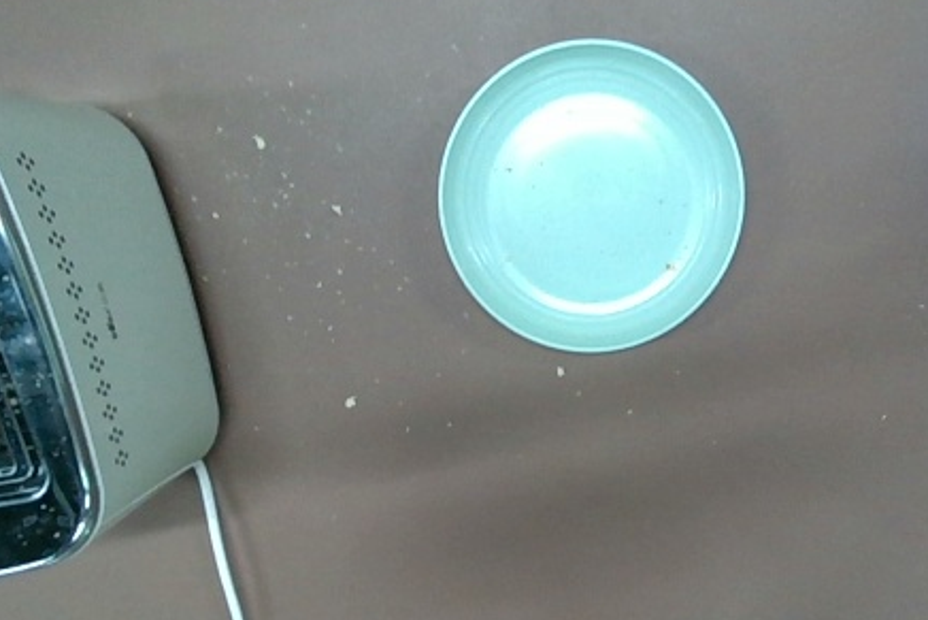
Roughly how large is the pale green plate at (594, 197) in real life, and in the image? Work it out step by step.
Actual span ≈ 20.0 cm
Edges: (591, 39), (591, 352)
Span in the image = 352 − 39 = 313 px
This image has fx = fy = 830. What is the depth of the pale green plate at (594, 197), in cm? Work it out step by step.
Distance from the camera = focal length × actual span ÷ span in the image = 830 × 20.0 ÷ 313 = 53.0 cm
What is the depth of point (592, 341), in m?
0.56
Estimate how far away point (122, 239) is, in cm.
47.5
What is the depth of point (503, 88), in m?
0.52
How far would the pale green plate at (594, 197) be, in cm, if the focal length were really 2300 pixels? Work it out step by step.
Distance from the camera = focal length × actual span ÷ span in the image = 2300 × 20.0 ÷ 313 = 147.0 cm
